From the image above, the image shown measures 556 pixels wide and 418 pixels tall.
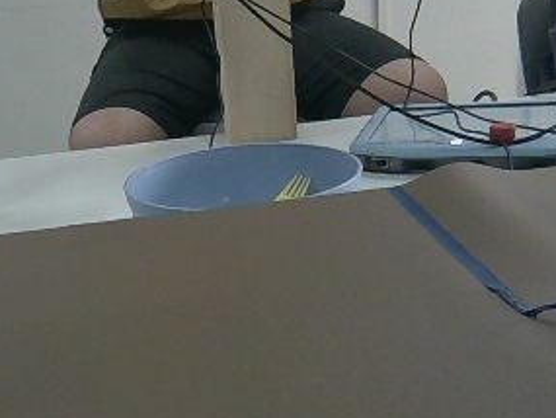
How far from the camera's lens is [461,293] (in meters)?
0.49

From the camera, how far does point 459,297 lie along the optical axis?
1.580 ft

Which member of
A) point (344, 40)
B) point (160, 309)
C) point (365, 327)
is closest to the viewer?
point (365, 327)

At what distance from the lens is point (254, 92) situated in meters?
1.23

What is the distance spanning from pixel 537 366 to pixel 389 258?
145 mm

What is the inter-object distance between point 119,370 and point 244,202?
40.0 centimetres

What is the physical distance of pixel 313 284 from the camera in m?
0.51

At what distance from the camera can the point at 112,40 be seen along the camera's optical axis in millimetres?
1594

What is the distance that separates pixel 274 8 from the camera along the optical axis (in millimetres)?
1207

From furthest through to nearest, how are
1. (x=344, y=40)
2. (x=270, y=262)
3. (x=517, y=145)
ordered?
(x=344, y=40) → (x=517, y=145) → (x=270, y=262)

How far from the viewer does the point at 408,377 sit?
0.40 meters

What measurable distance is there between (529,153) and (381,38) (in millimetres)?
582

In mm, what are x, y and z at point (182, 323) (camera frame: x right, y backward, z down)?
(-50, -475, 60)

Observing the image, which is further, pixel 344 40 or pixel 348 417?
pixel 344 40

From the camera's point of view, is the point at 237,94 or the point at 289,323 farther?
the point at 237,94

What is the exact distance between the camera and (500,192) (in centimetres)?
64.0

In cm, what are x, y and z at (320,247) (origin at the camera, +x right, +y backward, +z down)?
(2.6, -56.7, 2.4)

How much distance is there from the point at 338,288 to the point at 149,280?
4.50 inches

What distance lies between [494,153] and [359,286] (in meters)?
0.55

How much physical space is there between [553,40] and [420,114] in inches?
18.83

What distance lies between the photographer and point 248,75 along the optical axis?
1220 millimetres

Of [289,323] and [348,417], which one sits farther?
[289,323]

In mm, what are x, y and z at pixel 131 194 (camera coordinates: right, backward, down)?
(-116, -719, -12)
